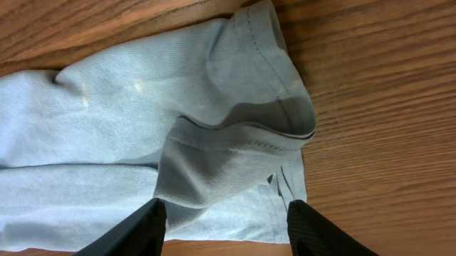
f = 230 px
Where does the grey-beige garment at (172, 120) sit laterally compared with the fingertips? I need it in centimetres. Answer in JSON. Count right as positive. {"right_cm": -3.6}
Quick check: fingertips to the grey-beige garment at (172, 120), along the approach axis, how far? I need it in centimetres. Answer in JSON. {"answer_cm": 6.8}
